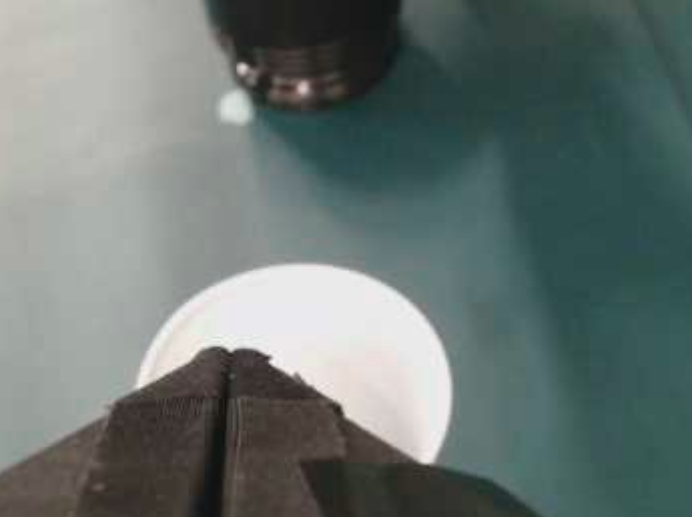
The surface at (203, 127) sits 471 mm from the camera.
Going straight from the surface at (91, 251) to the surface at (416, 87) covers 132 mm.
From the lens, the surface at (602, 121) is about 445 mm away.
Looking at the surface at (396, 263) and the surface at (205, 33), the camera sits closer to the surface at (396, 263).
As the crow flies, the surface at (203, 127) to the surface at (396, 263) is 100 mm.
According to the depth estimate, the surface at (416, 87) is 468 mm from the camera.
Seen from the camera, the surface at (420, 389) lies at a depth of 319 mm.
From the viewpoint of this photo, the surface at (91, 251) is 441 mm away.
